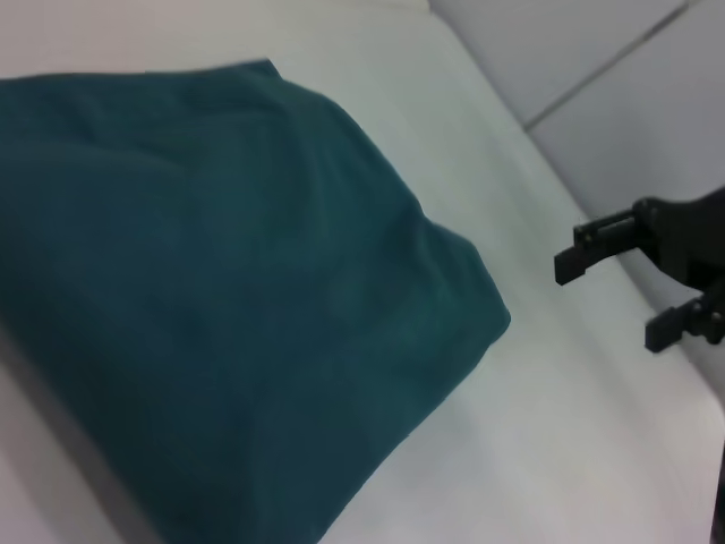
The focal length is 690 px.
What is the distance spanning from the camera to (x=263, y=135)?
0.383 meters

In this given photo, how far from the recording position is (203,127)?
364 millimetres

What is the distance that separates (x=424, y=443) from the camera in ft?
1.252

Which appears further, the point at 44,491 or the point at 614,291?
the point at 614,291

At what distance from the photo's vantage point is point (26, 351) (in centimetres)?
25.1

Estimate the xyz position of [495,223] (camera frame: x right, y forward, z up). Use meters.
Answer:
(0.124, 0.609, 0.046)

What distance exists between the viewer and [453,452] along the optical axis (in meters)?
0.396

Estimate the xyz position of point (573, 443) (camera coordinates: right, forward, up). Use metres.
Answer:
(0.156, 0.495, -0.119)

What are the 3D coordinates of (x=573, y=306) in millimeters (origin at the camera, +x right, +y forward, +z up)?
(198, 628, -27)

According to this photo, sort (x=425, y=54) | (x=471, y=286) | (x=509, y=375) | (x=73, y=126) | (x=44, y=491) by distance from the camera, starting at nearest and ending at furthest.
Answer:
(x=44, y=491), (x=73, y=126), (x=471, y=286), (x=509, y=375), (x=425, y=54)

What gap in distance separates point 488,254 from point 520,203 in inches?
5.22

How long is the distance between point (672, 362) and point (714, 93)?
0.910ft

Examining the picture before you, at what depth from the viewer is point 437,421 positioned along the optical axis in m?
0.401

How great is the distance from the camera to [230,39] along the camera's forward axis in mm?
465

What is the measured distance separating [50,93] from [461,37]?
1.975 ft

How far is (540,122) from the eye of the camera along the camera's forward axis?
0.797 m

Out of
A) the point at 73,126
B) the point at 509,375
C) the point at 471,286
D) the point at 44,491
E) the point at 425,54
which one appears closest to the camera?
the point at 44,491

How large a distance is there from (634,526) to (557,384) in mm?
110

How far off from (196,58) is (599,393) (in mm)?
402

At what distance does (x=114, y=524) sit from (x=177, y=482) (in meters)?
0.024

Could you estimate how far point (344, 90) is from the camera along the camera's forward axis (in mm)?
545

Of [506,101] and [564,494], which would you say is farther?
[506,101]
